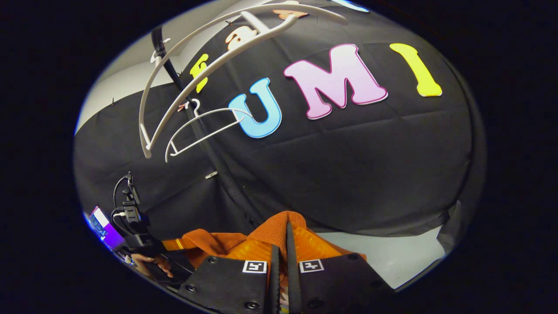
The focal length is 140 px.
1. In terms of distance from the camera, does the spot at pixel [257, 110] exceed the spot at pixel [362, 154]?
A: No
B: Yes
B
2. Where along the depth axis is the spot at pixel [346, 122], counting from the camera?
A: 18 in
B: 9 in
A
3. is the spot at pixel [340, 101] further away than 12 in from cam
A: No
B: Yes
B
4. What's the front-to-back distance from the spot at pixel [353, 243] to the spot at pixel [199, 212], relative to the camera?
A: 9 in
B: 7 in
A
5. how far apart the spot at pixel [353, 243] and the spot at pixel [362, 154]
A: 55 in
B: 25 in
B
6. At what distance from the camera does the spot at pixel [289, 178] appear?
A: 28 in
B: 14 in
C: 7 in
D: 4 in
A
